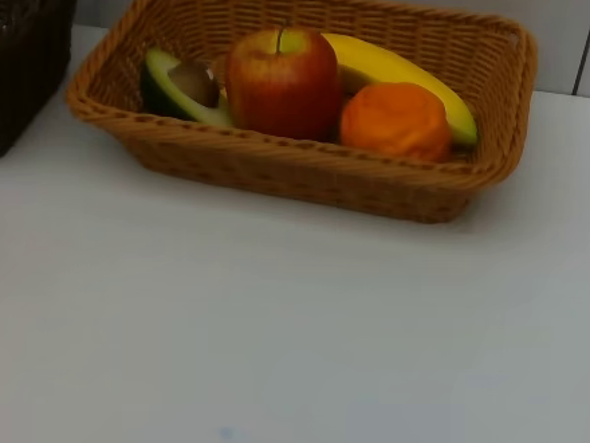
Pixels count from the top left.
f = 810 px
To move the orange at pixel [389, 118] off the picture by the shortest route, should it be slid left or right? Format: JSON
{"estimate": "right"}

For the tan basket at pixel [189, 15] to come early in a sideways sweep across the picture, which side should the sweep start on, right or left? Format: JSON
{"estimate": "left"}

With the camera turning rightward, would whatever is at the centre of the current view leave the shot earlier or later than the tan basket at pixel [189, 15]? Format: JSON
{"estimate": "later"}

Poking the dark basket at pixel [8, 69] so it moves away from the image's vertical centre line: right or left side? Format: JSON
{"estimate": "right"}

